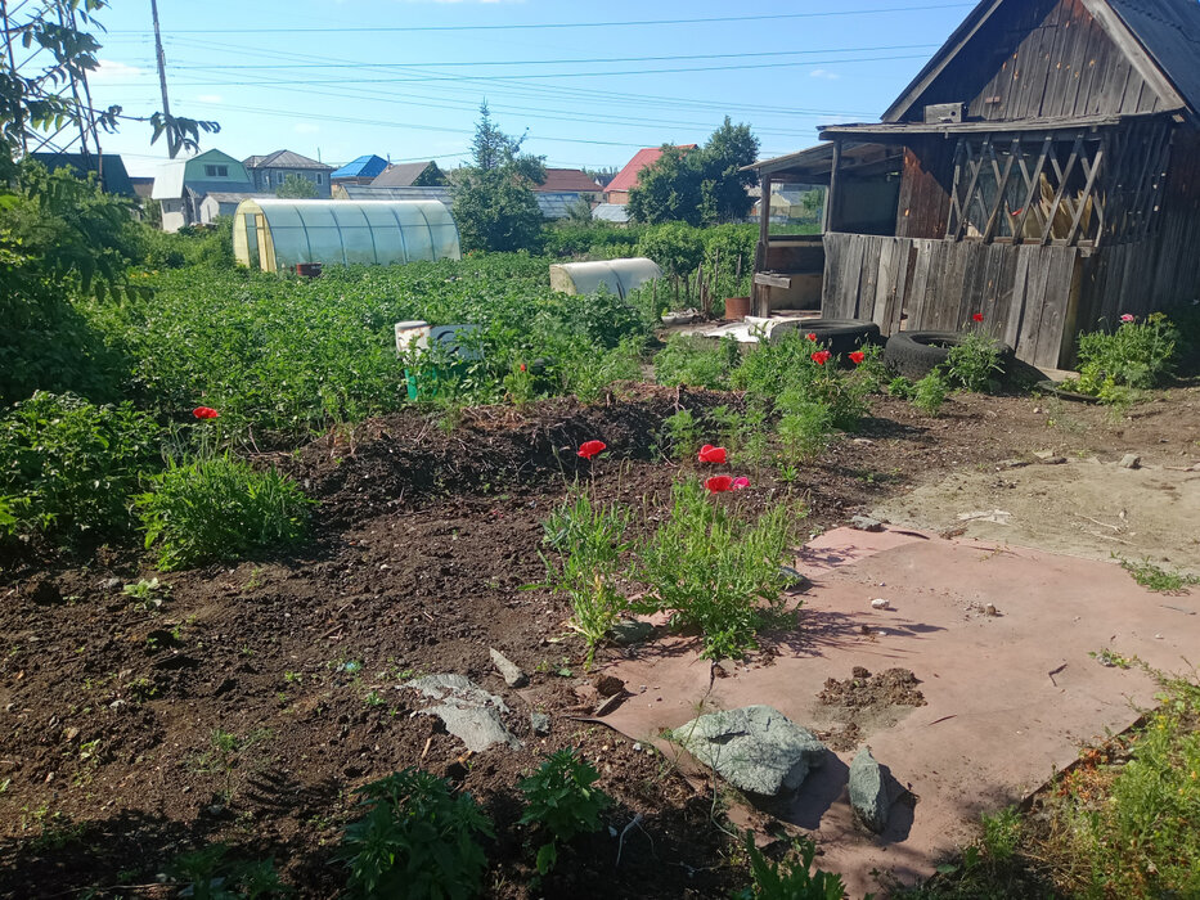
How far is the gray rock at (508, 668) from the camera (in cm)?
366.9
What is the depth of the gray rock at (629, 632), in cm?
395.3
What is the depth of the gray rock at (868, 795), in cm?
274.2
